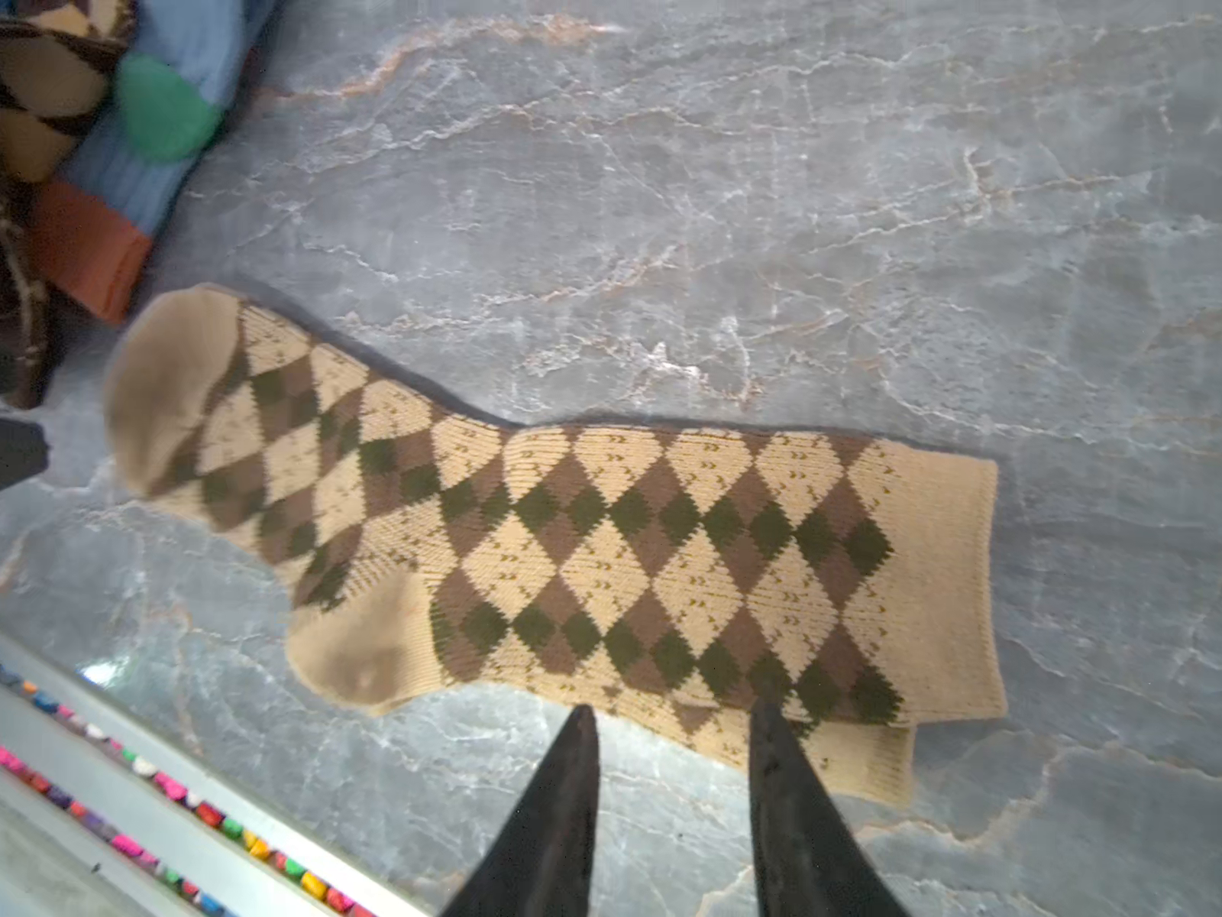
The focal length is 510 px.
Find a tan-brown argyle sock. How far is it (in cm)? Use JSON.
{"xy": [662, 578], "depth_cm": 16.5}
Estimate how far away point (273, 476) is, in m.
0.201
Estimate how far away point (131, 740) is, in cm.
21.3
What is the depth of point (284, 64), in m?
0.218
